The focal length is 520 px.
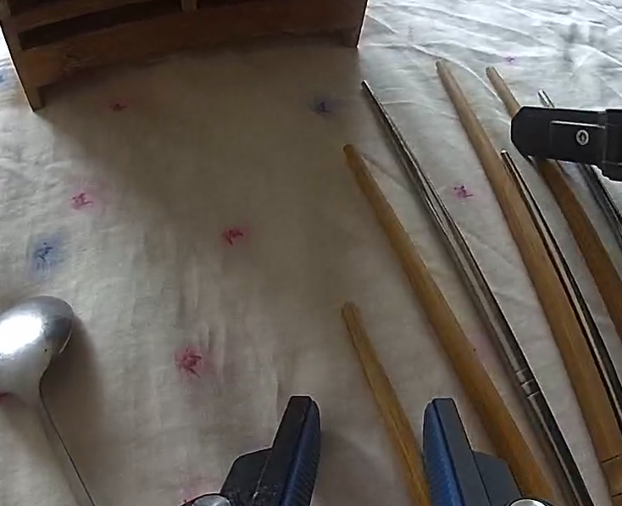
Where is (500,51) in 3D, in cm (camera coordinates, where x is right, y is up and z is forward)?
(8.7, 9.6, 22.2)

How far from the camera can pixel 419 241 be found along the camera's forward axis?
157 millimetres

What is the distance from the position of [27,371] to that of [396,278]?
0.343 ft

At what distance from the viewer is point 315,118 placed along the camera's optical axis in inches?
7.20

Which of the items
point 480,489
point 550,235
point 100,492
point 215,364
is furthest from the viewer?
point 550,235

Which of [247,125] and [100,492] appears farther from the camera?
[247,125]

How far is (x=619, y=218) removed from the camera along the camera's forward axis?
17.1cm

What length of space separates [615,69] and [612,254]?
13.3 cm

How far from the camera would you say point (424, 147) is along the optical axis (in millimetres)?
180

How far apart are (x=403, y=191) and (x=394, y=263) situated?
0.03 meters

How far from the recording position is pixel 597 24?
257 millimetres

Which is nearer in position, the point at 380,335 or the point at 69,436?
the point at 69,436

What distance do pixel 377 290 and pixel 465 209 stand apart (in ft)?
0.15

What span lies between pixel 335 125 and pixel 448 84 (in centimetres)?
5.6

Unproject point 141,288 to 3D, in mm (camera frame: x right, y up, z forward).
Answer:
(-47, -9, 140)

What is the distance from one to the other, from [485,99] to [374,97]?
0.05m

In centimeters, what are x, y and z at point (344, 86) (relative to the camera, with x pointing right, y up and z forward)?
(1.2, 6.4, 19.4)

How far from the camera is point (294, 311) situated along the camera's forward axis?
5.54 inches

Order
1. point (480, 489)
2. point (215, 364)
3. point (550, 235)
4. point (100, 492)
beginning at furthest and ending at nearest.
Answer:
point (550, 235) → point (215, 364) → point (100, 492) → point (480, 489)

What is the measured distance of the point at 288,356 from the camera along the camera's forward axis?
134mm

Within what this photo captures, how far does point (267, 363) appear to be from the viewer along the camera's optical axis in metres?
0.13

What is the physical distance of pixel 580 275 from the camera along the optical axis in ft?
0.51

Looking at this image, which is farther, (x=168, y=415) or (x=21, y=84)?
(x=21, y=84)
